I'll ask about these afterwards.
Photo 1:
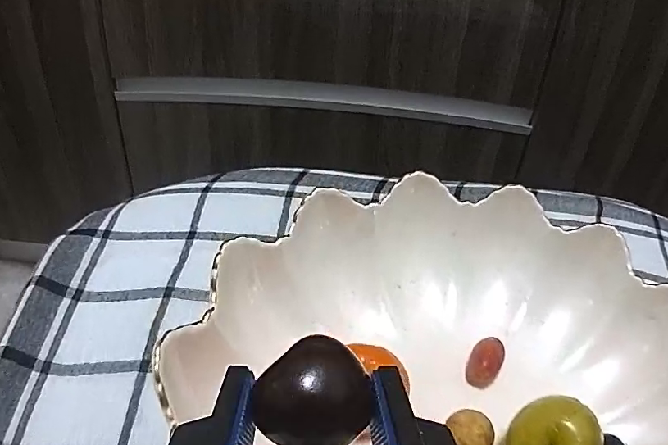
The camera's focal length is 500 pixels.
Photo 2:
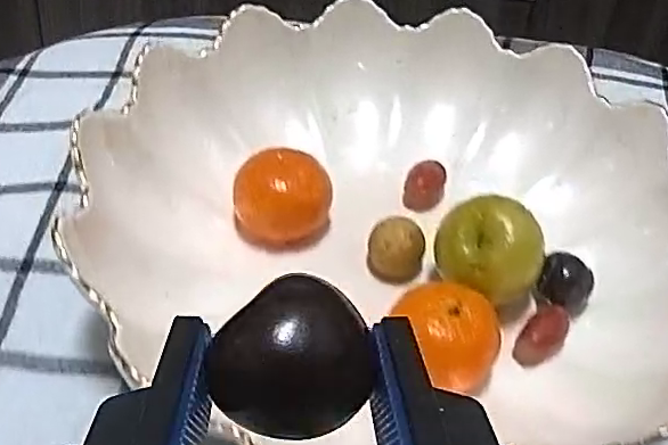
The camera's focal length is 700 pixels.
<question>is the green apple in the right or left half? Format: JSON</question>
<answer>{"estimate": "right"}</answer>
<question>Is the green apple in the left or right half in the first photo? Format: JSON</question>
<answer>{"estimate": "right"}</answer>
